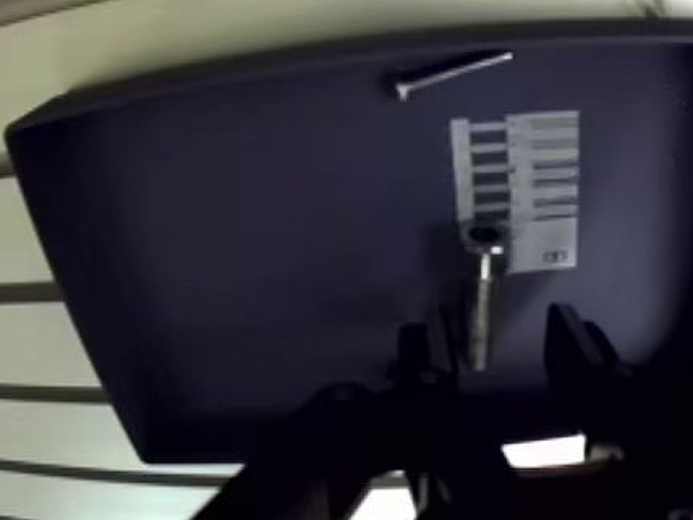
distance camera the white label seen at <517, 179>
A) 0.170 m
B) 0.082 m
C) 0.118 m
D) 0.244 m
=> A
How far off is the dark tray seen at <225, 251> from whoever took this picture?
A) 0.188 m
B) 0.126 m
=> A
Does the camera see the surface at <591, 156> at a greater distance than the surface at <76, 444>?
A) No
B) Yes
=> A
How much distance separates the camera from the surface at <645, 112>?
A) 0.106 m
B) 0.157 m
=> B
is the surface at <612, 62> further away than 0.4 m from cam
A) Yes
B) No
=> B
